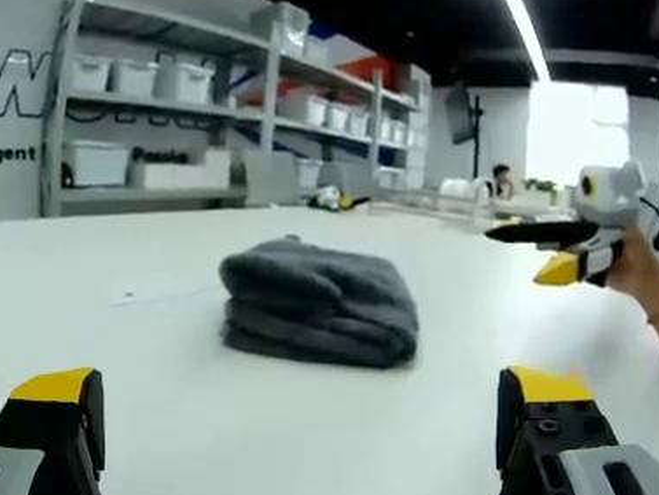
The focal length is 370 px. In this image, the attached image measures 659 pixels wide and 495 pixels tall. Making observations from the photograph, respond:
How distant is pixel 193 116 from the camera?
2.745 m

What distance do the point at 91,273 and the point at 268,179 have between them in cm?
203.1

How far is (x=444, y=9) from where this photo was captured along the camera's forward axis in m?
3.606

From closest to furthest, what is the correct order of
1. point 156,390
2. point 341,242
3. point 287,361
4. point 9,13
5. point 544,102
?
1. point 156,390
2. point 287,361
3. point 341,242
4. point 9,13
5. point 544,102

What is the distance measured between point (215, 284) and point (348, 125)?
3309 millimetres

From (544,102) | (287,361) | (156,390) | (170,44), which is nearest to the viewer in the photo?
(156,390)

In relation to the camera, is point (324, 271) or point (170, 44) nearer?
point (324, 271)

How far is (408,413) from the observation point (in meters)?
0.245

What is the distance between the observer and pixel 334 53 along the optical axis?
4090mm

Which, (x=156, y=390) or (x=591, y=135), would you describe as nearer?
(x=156, y=390)

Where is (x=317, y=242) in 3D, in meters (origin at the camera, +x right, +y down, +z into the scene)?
(-0.026, -0.011, 0.803)

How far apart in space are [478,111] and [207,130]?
7.077 feet

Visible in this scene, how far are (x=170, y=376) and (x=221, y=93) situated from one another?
10.309ft

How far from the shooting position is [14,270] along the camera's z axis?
0.381 m

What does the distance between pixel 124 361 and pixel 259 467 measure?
6.00 inches

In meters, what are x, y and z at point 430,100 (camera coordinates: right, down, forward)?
(1.739, -2.411, 5.715)

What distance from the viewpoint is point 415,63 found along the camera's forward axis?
16.984 feet

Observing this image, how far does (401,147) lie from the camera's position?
4374 millimetres

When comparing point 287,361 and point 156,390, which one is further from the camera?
point 287,361

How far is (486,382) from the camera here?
0.286 meters

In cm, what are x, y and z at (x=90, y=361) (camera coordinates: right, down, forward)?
(-18.9, 9.7, 24.4)

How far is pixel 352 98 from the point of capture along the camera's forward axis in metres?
4.242

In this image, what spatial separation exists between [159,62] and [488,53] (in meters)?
4.920
